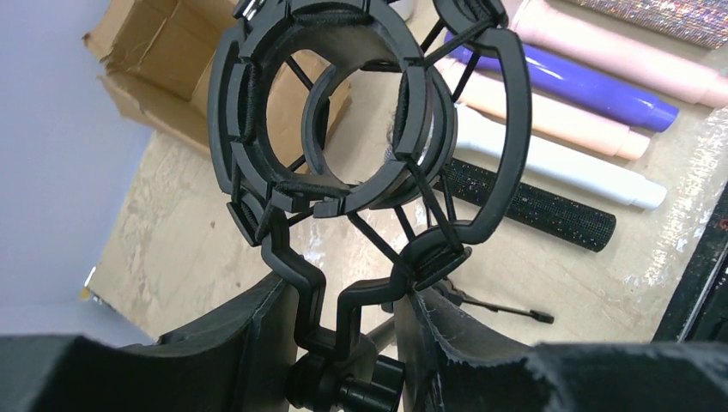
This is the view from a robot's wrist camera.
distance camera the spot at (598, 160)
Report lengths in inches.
It's 13.9 in away.
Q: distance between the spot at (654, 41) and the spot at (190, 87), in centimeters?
Approximately 58.5 cm.
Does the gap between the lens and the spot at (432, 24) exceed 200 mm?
yes
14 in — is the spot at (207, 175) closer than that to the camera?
no
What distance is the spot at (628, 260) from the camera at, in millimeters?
I'd say 356 mm.
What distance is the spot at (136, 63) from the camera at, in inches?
Approximately 18.6 in.
